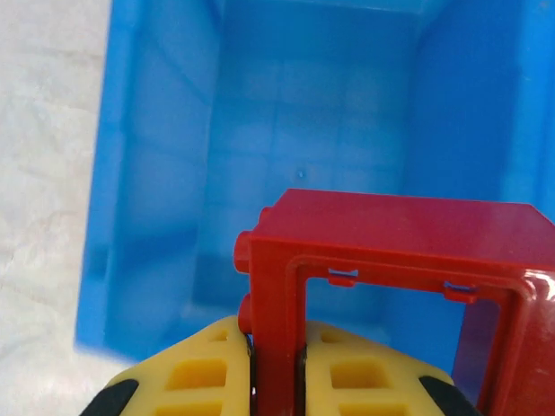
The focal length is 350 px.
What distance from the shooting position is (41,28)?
23.3cm

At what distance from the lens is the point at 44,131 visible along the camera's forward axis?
23.4cm

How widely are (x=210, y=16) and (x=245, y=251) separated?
18.0cm

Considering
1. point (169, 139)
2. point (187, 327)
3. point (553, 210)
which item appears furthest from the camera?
point (187, 327)

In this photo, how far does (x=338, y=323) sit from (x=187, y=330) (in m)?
0.095

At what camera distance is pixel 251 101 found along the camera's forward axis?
8.87 inches

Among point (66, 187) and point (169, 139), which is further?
point (66, 187)

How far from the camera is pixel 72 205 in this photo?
23.5 centimetres

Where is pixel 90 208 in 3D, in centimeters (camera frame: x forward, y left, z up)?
(12.3, 6.6, 0.0)

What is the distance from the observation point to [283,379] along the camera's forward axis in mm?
71

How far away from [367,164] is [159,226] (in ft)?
0.434

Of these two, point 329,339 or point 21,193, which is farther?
point 21,193

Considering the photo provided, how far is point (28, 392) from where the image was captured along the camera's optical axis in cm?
24.0

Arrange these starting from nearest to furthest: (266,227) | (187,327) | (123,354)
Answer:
(266,227) < (123,354) < (187,327)

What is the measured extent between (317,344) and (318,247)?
0.027 metres

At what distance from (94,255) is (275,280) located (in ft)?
0.285

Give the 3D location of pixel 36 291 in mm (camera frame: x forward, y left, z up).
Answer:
(238, 165, -57)

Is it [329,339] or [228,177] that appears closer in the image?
[329,339]

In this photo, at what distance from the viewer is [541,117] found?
0.115m

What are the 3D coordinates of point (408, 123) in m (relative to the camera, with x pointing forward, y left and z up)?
(0.222, -0.082, 0.053)

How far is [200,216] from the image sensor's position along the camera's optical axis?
22.7 centimetres

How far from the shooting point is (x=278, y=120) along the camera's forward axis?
22.5 cm

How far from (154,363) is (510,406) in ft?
0.217
